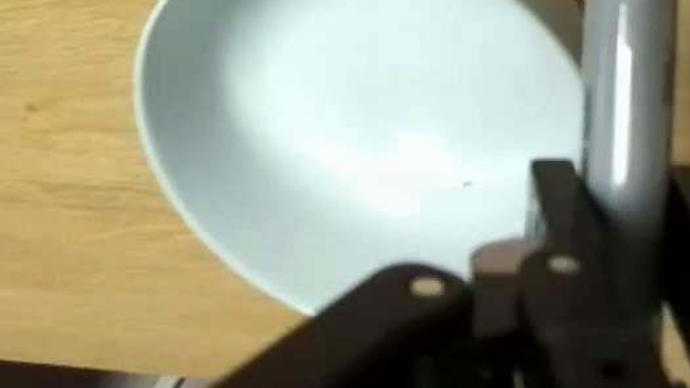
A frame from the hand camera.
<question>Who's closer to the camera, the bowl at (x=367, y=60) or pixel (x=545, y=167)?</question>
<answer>Pixel (x=545, y=167)</answer>
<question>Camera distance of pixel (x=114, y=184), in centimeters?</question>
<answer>48.5 cm</answer>
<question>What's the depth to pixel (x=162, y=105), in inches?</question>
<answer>14.1 in</answer>
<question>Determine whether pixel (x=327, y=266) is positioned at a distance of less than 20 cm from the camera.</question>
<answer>No</answer>
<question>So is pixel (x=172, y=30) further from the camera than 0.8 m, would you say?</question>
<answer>No</answer>
